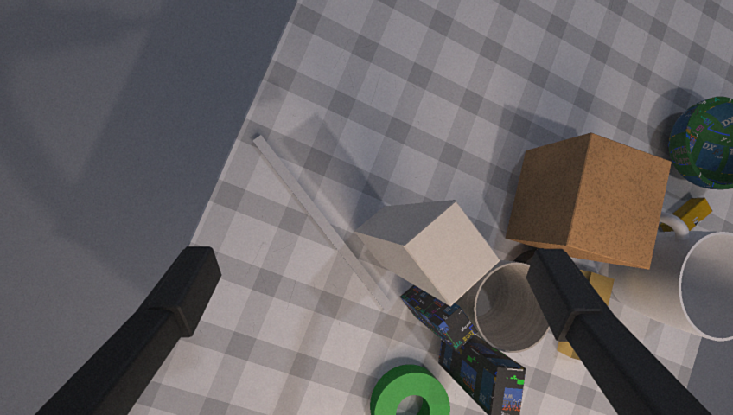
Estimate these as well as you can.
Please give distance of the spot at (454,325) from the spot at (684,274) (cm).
roughly 31.2 cm

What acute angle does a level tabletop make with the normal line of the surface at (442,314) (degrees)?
roughly 1 degree

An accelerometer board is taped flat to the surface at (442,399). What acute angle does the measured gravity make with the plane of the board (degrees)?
roughly 90 degrees

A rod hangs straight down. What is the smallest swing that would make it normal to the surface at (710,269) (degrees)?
roughly 85 degrees

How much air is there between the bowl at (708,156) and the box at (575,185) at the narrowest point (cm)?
roughly 8.3 cm

